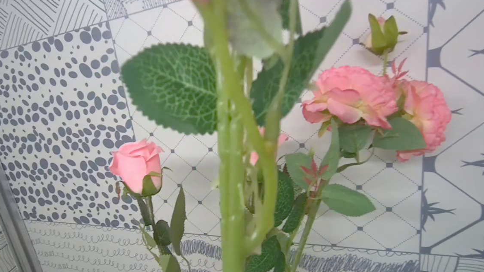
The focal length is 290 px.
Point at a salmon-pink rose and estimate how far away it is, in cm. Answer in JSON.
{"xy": [354, 95], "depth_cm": 23.1}
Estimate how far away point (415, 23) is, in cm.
30.3
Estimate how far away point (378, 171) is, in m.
0.358
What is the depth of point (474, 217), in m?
0.335
